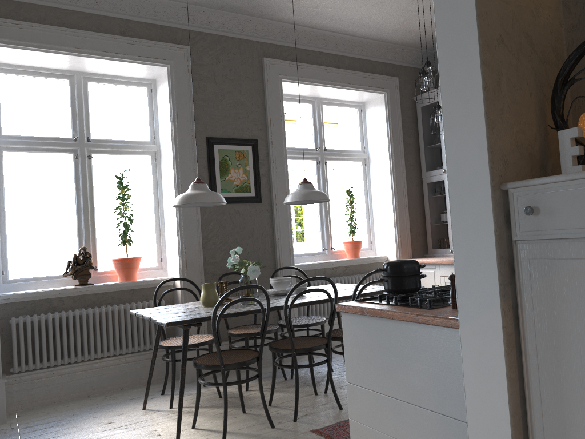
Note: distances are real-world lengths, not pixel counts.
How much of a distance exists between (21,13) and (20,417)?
3053mm

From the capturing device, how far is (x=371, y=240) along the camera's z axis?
6089 mm

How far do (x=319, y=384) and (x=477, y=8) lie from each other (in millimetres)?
3185

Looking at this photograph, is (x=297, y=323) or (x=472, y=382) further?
(x=297, y=323)

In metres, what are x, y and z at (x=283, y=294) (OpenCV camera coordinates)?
(-0.25, 0.61, 4.09)

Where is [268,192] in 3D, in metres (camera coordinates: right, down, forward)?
(-0.45, -0.26, 4.95)

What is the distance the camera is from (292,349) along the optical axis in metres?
3.31

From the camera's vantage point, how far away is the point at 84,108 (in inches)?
176

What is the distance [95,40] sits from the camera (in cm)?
415

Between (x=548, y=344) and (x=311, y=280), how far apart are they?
1.93 metres

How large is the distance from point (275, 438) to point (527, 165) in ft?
7.21

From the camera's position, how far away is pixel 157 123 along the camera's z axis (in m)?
4.78

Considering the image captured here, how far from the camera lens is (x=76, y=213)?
438cm

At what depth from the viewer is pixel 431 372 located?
6.12 feet

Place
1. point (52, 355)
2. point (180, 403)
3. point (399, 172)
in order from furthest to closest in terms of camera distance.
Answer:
point (399, 172), point (52, 355), point (180, 403)

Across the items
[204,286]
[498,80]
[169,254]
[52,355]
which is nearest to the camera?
[498,80]

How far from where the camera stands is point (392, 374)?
205 cm

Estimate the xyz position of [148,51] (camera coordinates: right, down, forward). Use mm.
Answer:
(-1437, -1456, 4378)

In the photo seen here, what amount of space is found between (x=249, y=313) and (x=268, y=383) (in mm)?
1135

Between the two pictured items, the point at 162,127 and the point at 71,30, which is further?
the point at 162,127

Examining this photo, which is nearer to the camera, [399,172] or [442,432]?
[442,432]

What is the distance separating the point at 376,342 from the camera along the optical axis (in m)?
2.12

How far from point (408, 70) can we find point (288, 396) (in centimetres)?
409
